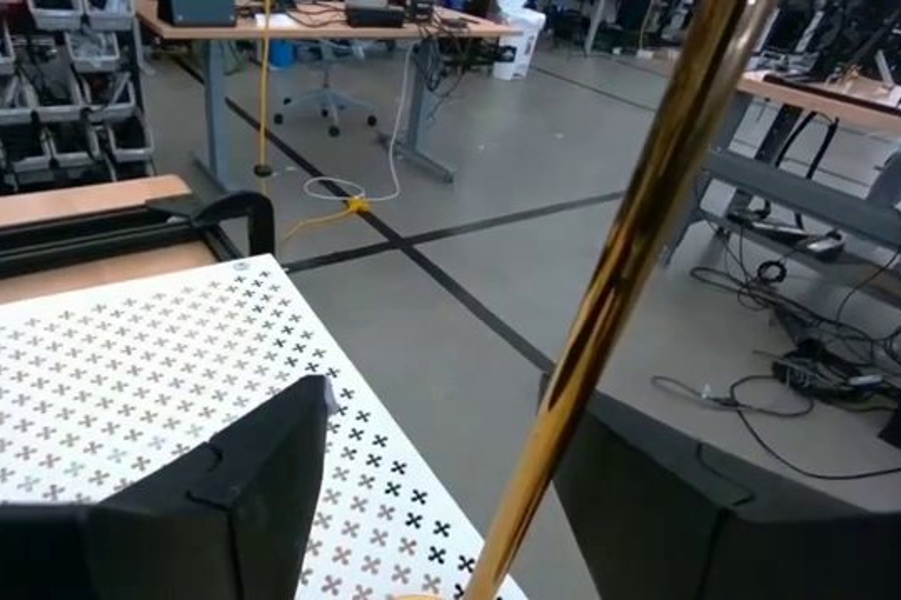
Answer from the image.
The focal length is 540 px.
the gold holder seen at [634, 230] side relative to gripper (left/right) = right
